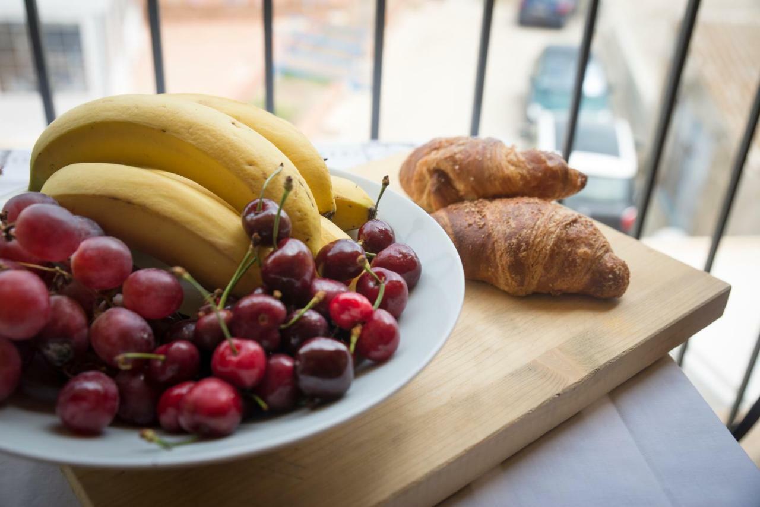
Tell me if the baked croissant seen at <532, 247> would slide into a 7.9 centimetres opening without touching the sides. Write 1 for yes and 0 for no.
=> 1
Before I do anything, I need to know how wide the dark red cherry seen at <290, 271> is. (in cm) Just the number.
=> 2.4
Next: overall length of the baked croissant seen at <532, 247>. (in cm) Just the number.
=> 12.8
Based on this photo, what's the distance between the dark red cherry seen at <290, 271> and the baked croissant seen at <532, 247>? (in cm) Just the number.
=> 20.7
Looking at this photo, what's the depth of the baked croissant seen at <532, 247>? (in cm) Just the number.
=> 54.8
